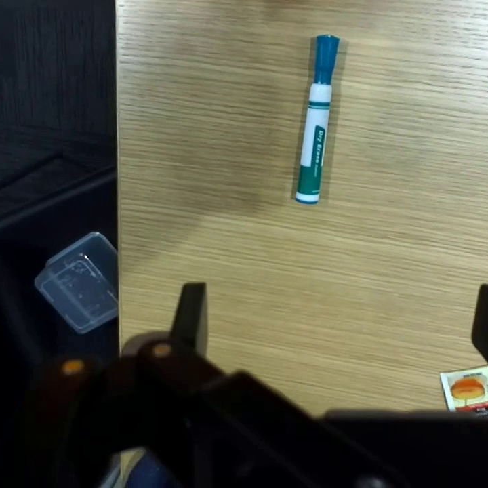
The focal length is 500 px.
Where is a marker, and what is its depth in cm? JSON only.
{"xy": [327, 41], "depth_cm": 37.7}
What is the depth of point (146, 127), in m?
0.441
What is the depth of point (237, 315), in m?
0.496
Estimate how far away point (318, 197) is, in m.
0.438
